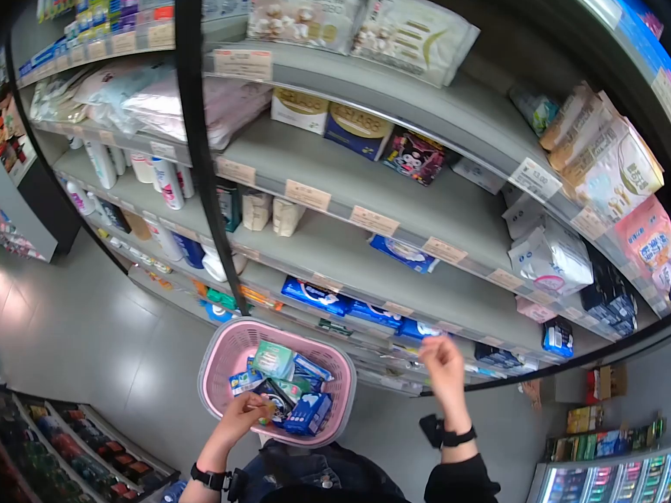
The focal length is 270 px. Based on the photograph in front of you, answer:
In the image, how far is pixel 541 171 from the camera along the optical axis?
17.9 centimetres

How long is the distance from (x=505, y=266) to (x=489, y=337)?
23.6 centimetres

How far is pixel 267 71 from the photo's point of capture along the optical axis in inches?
7.47

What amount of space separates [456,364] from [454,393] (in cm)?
4.9

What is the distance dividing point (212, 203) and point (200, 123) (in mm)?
137

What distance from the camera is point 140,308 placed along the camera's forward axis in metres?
1.19

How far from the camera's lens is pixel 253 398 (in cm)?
45.8

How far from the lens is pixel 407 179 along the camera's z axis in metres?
0.38

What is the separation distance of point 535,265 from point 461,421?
0.880 ft

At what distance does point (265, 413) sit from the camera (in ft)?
1.36

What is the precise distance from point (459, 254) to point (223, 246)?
0.38 m

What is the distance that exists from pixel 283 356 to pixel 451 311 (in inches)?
20.46

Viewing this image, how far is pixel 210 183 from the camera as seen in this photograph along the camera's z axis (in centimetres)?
32.5

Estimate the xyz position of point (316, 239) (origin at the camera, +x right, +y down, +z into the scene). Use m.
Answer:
(-0.037, -0.023, 0.521)

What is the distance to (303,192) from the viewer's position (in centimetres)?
31.2

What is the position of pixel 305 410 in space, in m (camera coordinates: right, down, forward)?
(-0.088, 0.443, 0.645)

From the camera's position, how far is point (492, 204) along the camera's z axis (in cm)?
39.6

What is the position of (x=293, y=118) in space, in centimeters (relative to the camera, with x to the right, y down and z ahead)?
(-6.6, -20.5, 37.2)
